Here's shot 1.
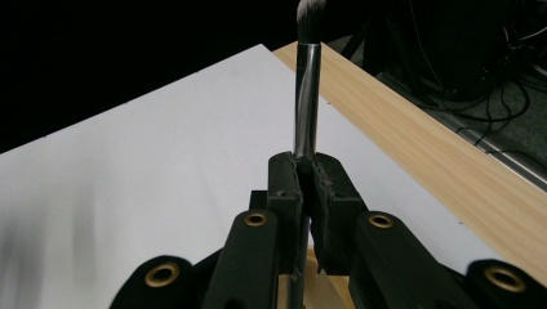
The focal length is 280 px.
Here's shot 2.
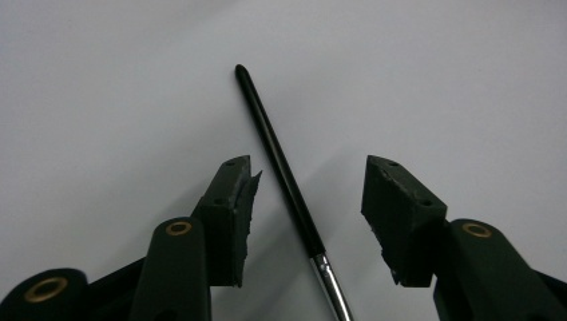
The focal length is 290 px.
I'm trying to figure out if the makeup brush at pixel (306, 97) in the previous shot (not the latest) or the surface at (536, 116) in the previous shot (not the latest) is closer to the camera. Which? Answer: Should be the makeup brush at pixel (306, 97) in the previous shot (not the latest).
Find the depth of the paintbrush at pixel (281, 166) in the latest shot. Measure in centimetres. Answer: The depth is 13.4 cm.
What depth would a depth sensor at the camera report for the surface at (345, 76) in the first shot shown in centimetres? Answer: Roughly 43.2 cm from the viewpoint.
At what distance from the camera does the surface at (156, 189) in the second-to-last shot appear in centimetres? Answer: 32.6 cm or so.
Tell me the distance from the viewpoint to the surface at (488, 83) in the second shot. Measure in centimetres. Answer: Depth: 16.8 cm.
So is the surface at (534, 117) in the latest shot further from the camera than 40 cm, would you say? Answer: No.
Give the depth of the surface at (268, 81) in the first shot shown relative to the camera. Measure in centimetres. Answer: I'd estimate 42.1 cm.
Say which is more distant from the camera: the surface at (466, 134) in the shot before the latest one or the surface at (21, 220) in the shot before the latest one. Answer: The surface at (466, 134) in the shot before the latest one, it's more distant.
